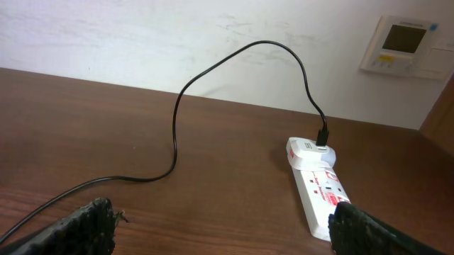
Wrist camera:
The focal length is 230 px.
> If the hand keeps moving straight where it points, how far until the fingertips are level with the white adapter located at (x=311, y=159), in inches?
Estimated 9.2 in.
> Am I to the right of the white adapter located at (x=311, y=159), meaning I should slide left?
No
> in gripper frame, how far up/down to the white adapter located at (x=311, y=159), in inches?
Go 4.8 in down.
